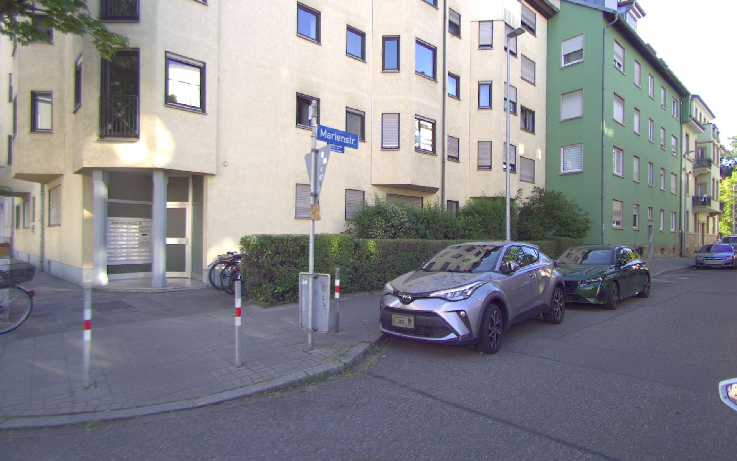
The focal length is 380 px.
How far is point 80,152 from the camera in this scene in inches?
352

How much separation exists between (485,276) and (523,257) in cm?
146

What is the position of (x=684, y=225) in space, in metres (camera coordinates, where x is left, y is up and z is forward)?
(-28.84, 0.69, 34.77)

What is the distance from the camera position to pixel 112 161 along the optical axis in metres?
9.40

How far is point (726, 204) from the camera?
59.5 metres

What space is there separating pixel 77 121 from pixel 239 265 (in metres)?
5.27

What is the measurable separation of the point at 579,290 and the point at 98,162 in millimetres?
11762

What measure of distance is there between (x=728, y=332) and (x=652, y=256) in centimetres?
2293

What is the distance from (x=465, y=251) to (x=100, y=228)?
345 inches

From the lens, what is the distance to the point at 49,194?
13464mm

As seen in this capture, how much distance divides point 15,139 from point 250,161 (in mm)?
7585

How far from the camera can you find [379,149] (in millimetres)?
13557

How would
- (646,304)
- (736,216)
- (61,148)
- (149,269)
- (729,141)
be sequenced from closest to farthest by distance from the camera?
(646,304)
(149,269)
(61,148)
(736,216)
(729,141)

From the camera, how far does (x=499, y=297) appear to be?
554 cm

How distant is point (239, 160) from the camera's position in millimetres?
10514

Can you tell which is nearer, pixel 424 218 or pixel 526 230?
pixel 424 218

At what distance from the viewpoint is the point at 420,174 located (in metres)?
14.0

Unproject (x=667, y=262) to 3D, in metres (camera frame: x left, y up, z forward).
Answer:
(-16.45, -1.58, 21.00)

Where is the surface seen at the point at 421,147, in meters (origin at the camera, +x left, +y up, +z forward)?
(-1.85, 3.05, 13.97)

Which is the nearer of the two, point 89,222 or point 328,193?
point 89,222

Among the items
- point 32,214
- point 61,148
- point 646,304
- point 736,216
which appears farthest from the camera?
point 736,216

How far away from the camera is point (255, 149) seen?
35.6 feet

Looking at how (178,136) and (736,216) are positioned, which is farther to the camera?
(736,216)
